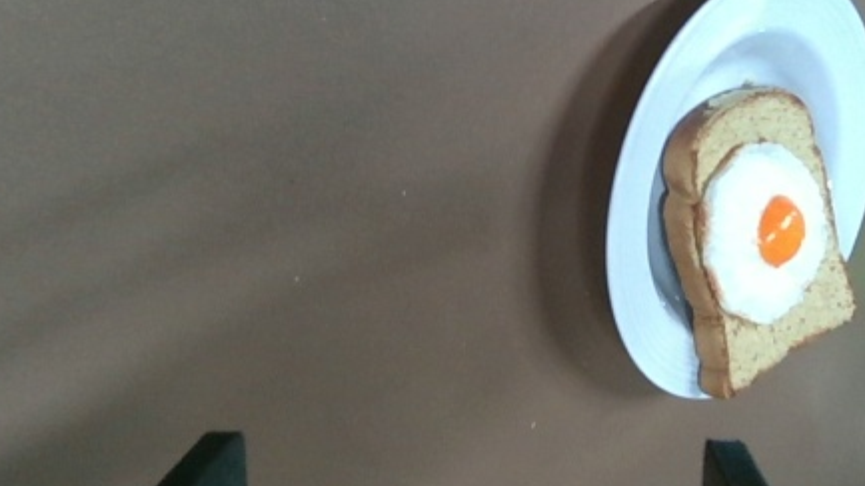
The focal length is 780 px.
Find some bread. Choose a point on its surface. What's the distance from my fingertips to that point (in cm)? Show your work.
Where the fingertips would meet: pixel (475, 482), depth ≈ 16.4 cm
Bread: pixel (714, 139), depth ≈ 37.0 cm
Forward = object depth - fingertip depth = 37.0 - 16.4 = 20.6 cm
Right of the fingertips ≈ 10.1 cm
Down from the fingertips ≈ -8.6 cm
Distance = sqrt(forward^2 + right^2 + down^2) = sqrt(20.6^2 + 10.1^2 + (-8.6)^2) = 24.5 cm
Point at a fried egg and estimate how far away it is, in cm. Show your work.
Location: (764, 245)
Opposite edges: (761, 323), (769, 143)
Size in pixels = sqrt((769 - 761)^2 + (323 - 143)^2) = 180 px
Physical size ≈ 8.9 cm
Depth = focal length * physical size / size in pixels = 780 * 8.9 / 180 = 38.6 cm
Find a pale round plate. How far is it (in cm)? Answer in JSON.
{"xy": [782, 29], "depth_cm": 37.5}
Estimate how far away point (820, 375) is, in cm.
54.7
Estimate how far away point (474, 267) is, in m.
0.325
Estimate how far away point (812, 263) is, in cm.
40.3
